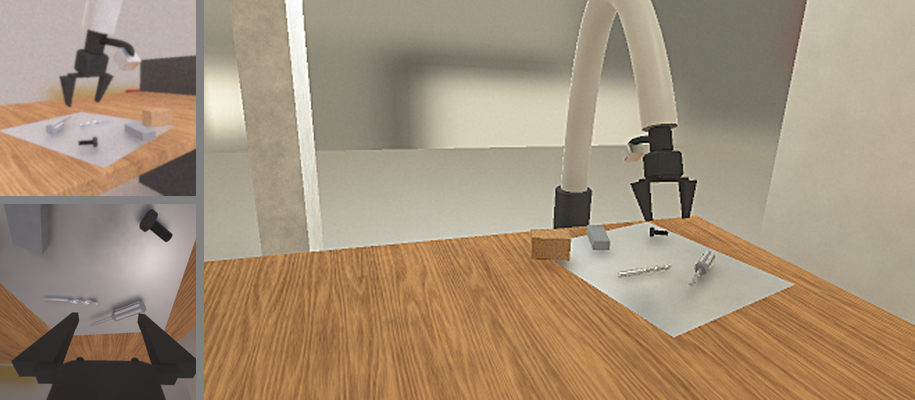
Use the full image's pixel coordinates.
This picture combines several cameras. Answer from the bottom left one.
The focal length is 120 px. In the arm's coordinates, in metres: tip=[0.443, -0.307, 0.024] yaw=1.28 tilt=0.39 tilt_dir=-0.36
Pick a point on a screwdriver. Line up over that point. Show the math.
Screwdriver: pixel (125, 313)
Going straight down, the gripper lands at: (110, 280)
Error right in the image ≈ 0.030 m
Error up in the image ≈ -0.061 m
Image right, in the arm's axes = (cos(yaw), sin(yaw)) = (cos(1.28), sin(1.28)) = (0.287, 0.958)
Image up, in the arm's axes = (-sin(yaw), cos(yaw)) = (-0.958, 0.287)
Move = error right × image right + error up × image up = 0.030 × (0.287, 0.958) + (-0.061) × (-0.958, 0.287) = (0.067, 0.011) m
Target = tip + move = (0.443, -0.307) + (0.067, 0.011) = (0.510, -0.296) m
Length of the move = √(0.067² + 0.011²) = 0.068 m
Already lined up (within 0.02 m)? 0.068 ≥ 0.02, so no
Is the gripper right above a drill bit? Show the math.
Drill bit: pixel (68, 300)
Going straight down, the gripper lands at: (110, 280)
Error right in the image ≈ -0.077 m
Error up in the image ≈ -0.045 m
Image right, in the arm's axes = (cos(yaw), sin(yaw)) = (cos(1.28), sin(1.28)) = (0.287, 0.958)
Image up, in the arm's axes = (-sin(yaw), cos(yaw)) = (-0.958, 0.287)
Move = error right × image right + error up × image up = -0.077 × (0.287, 0.958) + (-0.045) × (-0.958, 0.287) = (0.021, -0.087) m
Target = tip + move = (0.443, -0.307) + (0.021, -0.087) = (0.464, -0.394) m
Length of the move = √(0.021² + (-0.087)²) = 0.089 m
Lined up (within 0.02 m)? 0.089 ≥ 0.02, so no
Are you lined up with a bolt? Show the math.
Bolt: pixel (156, 226)
Going straight down, the gripper lands at: (110, 280)
Error right in the image ≈ 0.045 m
Error up in the image ≈ 0.083 m
Image right, in the arm's axes = (cos(yaw), sin(yaw)) = (cos(1.28), sin(1.28)) = (0.287, 0.958)
Image up, in the arm's axes = (-sin(yaw), cos(yaw)) = (-0.958, 0.287)
Move = error right × image right + error up × image up = 0.045 × (0.287, 0.958) + 0.083 × (-0.958, 0.287) = (-0.067, 0.067) m
Target = tip + move = (0.443, -0.307) + (-0.067, 0.067) = (0.376, -0.240) m
Length of the move = √((-0.067)² + 0.067²) = 0.095 m
Lined up (within 0.02 m)? 0.095 ≥ 0.02, so no
